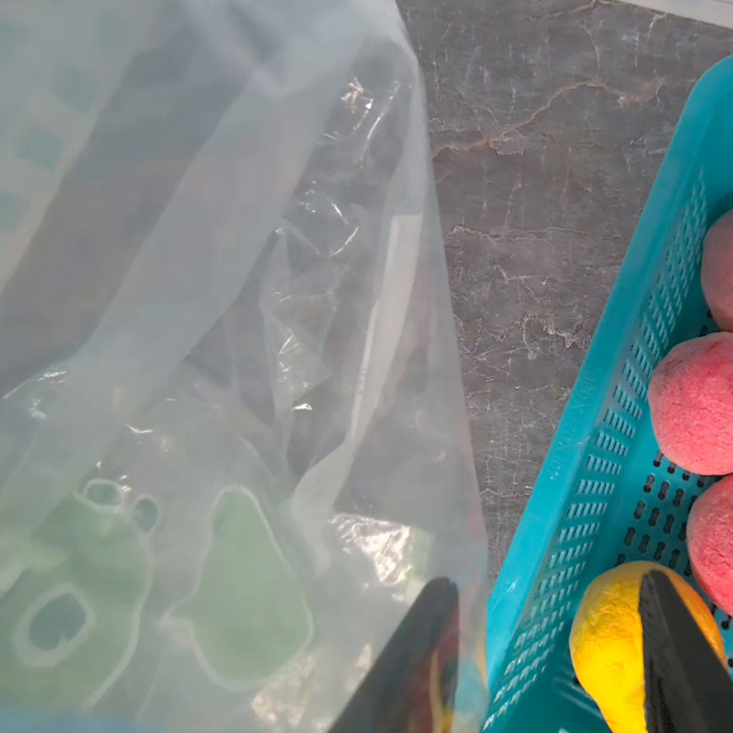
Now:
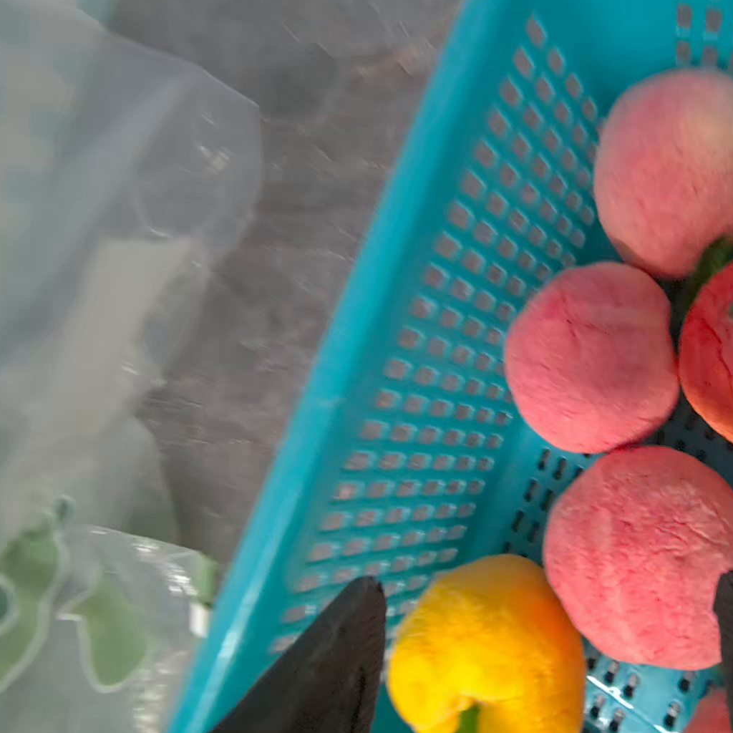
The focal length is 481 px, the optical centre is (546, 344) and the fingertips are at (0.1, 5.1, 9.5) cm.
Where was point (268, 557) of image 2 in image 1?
[530, 567]
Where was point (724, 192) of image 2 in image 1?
out of view
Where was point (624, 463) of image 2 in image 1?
out of view
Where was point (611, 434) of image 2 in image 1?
out of view
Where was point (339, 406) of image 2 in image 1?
[586, 445]
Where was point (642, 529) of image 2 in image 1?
out of view
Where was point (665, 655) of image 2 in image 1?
out of view
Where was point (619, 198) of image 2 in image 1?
out of view
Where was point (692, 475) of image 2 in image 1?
out of view
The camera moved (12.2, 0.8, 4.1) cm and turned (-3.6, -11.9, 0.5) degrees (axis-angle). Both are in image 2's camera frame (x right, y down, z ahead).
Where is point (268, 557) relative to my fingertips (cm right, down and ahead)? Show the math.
Match in image 1: (530, 567)
Lens distortion: small
With the camera's turn undone = (530, 567) rotated by (3.6, 11.9, -0.5) degrees = (632, 534)
Parallax in x = 632 - 268 = 364 px
Pixels from centre = 632 - 546 = 86 px
Depth = (focal length · move right - pixels from centre · move ahead) / parallax = (481 · 12.2 - 86 · 4.1) / 364 = (5868.2 - 352.6) / 364 = 5515.6 / 364 = 15.2 cm
Right of the camera ≈ -8.8 cm
Down from the camera ≈ 6.3 cm
From the fingertips = (right, down, depth) - fingertips = (-8.8, 6.3, 15.2) - (0.1, 5.1, 9.5) = (-8.9, 1.2, 5.7) cm
Would closing now pinch that exact spot? no
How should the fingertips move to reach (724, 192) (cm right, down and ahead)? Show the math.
Match in image 1: out of view, so can't triangulate
Estimated depth ≈ 16.1 cm
Right of the camera ≈ 6.0 cm
Down from the camera ≈ -4.7 cm
From the fingertips = (right, down, depth) - fingertips = (6.0, -4.7, 16.1) - (0.1, 5.1, 9.5) = (5.9, -9.8, 6.6) cm
Would closing now pinch that exact spot? no
